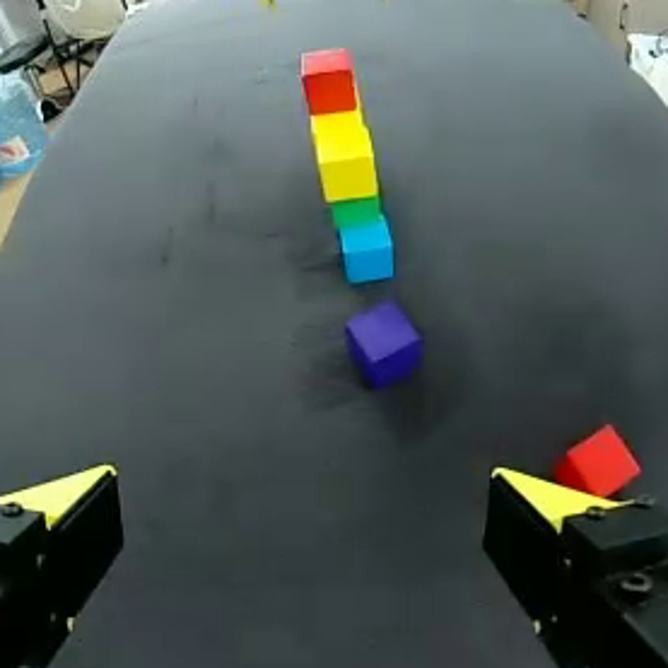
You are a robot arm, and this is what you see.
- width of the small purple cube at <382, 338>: 0.035 meters.
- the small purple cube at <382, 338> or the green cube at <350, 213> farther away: The green cube.
